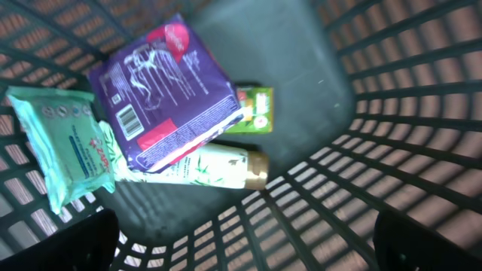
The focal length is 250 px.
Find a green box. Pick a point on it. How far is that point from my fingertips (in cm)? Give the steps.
Where the fingertips would meet: at (239, 222), depth ~ 9.5 cm
Green box: at (254, 96), depth ~ 28.7 cm
Forward = object depth - fingertip depth = 28.7 - 9.5 = 19.2 cm
Right of the fingertips ~ 1.6 cm
Down from the fingertips ~ -8.0 cm
Straight-line distance = sqrt(forward**2 + right**2 + down**2) = sqrt(19.2**2 + 1.6**2 + (-8.0)**2) = 20.9 cm
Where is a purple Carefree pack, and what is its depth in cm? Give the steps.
Location: (163, 87)
Opposite edges: (112, 128), (216, 62)
Size in pixels = sqrt((216 - 112)**2 + (128 - 62)**2) = 123 px
Actual size ~ 11.6 cm
Distance from the camera = focal length * actual size / size in pixels = 250 * 11.6 / 123 = 23.6 cm
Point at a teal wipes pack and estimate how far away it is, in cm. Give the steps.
Location: (53, 110)
Opposite edges: (47, 88), (88, 192)
Size in pixels = sqrt((88 - 47)**2 + (192 - 88)**2) = 112 px
Actual size ~ 11.7 cm
Distance from the camera = focal length * actual size / size in pixels = 250 * 11.7 / 112 = 26.1 cm
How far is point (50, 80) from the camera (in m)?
0.244
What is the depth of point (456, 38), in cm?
19.6
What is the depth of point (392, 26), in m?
0.238
